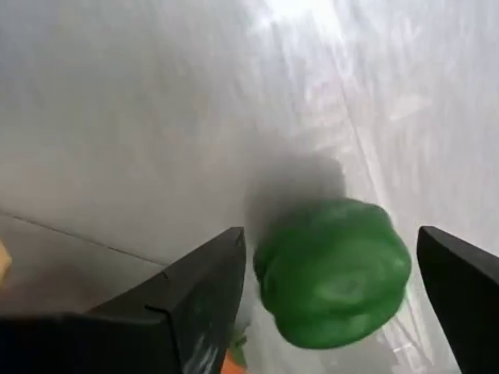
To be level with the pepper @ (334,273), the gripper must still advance 3.8 centimetres.
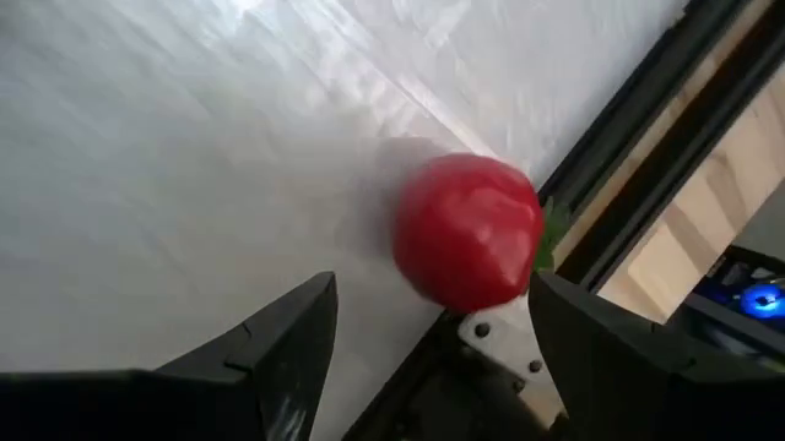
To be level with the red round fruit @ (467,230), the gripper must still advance 4.7 centimetres.
